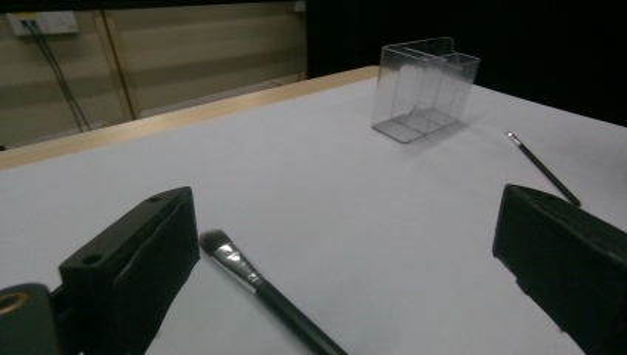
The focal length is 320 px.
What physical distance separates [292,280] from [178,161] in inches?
7.36

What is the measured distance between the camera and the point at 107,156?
33.0cm

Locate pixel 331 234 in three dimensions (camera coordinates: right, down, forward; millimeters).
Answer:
(14, 45, 257)

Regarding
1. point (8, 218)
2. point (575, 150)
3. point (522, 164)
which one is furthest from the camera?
point (575, 150)

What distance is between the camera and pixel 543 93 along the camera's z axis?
2.795 feet

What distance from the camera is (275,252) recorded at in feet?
0.787

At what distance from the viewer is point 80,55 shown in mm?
1170

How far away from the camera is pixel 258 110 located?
44.1 centimetres

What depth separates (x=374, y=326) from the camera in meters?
0.196

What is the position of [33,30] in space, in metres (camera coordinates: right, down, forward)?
(-0.919, -0.483, 1.044)

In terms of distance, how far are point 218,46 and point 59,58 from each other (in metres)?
0.630

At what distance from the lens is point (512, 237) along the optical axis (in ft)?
0.279

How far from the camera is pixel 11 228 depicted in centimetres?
24.4

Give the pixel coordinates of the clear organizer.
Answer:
[426, 88]

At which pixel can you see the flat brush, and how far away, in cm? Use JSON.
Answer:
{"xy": [269, 293], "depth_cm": 20.3}

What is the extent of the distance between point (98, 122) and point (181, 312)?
1.405m

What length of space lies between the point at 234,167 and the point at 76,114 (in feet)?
4.133

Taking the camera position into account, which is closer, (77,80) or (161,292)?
(161,292)

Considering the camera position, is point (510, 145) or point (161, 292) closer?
point (161, 292)
